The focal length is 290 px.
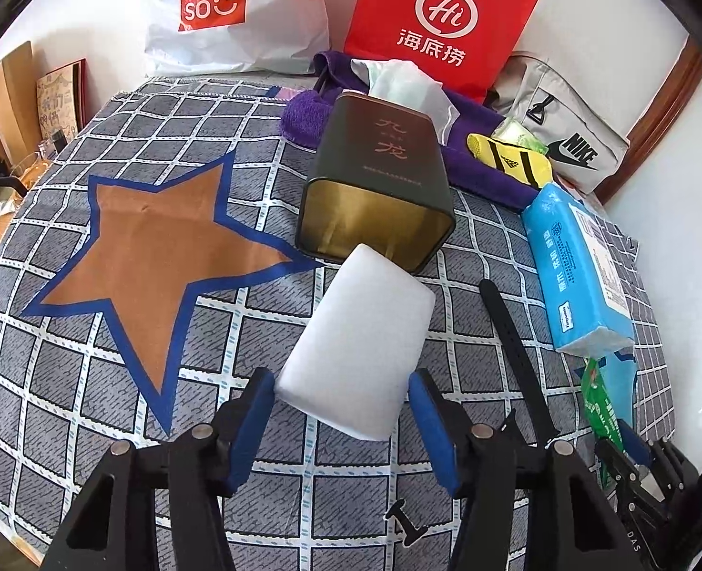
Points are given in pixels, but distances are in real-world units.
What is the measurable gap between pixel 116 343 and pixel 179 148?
170mm

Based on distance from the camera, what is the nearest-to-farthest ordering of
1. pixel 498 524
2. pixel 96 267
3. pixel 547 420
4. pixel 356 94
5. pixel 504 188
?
pixel 498 524 → pixel 96 267 → pixel 547 420 → pixel 356 94 → pixel 504 188

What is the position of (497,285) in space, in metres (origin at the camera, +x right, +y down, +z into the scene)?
(0.116, -0.001, 0.212)

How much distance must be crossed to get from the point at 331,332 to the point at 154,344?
93 mm

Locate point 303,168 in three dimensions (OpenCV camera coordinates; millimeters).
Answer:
(-37, -93, 217)

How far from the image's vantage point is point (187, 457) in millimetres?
59

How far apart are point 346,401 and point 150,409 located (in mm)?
96

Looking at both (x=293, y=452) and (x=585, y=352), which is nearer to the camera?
(x=293, y=452)

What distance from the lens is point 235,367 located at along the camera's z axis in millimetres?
131

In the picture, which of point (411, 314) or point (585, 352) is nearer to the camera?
point (411, 314)

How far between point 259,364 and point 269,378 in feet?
0.110

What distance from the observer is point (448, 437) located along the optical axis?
72mm

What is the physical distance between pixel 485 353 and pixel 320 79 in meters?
0.299

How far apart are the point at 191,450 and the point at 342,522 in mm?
92

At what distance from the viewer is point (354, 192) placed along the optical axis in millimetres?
134

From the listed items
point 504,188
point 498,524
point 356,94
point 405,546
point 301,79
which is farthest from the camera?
point 301,79

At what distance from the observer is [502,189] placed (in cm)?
25.0

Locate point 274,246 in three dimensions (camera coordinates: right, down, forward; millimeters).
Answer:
(-46, -24, 172)

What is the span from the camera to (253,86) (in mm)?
270

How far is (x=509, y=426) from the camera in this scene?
0.154m

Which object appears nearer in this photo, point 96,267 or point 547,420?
point 96,267

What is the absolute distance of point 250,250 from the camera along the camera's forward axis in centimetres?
16.7

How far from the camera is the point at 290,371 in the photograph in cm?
10.6
